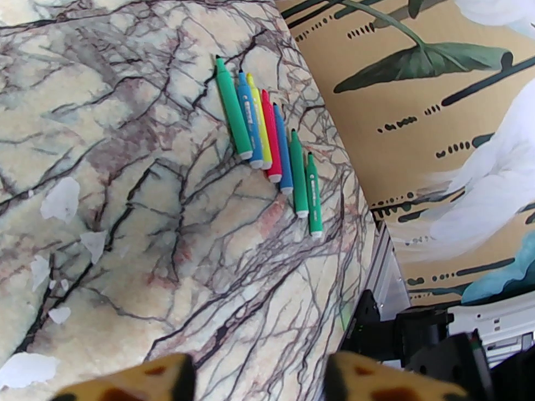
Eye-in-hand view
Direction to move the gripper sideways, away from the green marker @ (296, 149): left.
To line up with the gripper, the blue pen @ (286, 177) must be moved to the left in this image.
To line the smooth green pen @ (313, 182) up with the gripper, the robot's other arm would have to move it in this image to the left.
